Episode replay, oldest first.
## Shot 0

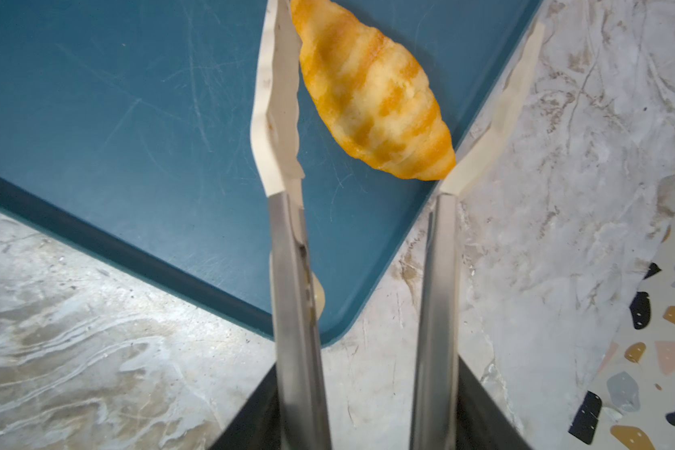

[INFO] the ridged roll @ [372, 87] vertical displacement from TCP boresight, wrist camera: up 0.074 m
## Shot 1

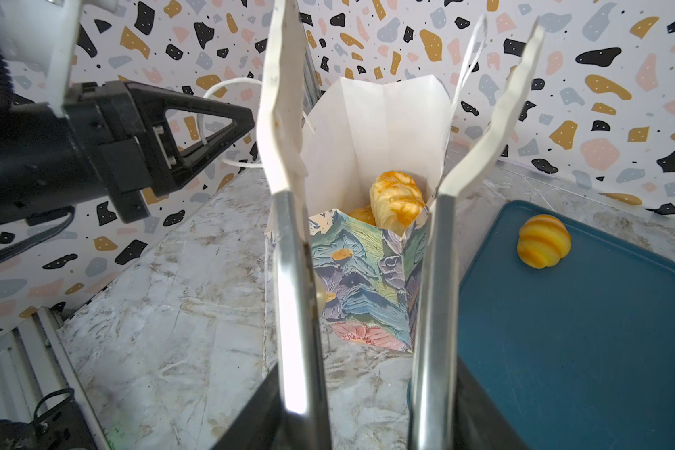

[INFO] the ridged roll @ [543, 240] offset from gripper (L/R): right 0.265 m
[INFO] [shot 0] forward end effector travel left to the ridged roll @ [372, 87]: 0.103 m
